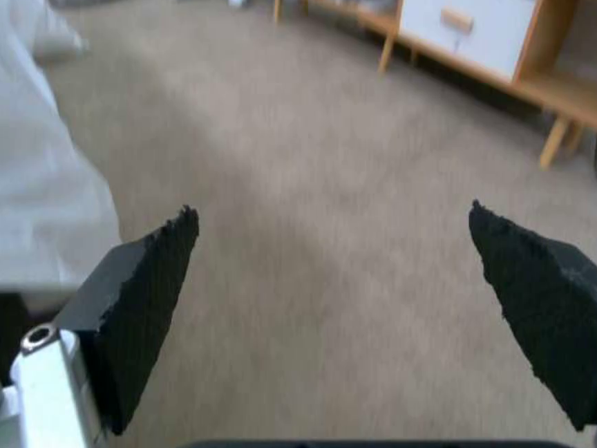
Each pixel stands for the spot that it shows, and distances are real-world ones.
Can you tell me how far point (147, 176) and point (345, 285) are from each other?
57.3 centimetres

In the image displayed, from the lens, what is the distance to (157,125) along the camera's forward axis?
106.9 centimetres

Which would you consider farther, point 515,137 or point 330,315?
point 515,137

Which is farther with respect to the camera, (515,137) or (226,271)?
(515,137)

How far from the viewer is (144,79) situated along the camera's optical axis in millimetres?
1270

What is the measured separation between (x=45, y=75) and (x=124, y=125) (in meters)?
0.48

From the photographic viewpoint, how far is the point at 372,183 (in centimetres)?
91.2

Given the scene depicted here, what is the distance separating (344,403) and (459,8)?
99.1 cm

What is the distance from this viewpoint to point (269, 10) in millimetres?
1844

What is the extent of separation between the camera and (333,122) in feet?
3.64

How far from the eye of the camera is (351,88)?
1279mm

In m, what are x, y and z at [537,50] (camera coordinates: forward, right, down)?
(0.975, 0.715, -0.388)

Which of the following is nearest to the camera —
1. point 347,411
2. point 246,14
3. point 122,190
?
point 347,411

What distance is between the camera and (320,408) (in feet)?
1.77

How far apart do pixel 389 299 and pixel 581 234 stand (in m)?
0.54

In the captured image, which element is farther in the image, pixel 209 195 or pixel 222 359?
pixel 209 195

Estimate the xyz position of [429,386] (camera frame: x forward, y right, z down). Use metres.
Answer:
(0.563, 0.222, 0.206)

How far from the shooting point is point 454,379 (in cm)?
57.0

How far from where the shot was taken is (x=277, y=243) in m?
0.77

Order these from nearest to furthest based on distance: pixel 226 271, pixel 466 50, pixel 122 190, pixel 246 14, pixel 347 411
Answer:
pixel 347 411 < pixel 226 271 < pixel 122 190 < pixel 466 50 < pixel 246 14

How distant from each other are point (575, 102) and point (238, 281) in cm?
97.5

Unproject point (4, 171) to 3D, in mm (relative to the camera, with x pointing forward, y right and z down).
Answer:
(371, -316, -42)

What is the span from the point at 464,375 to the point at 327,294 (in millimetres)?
267
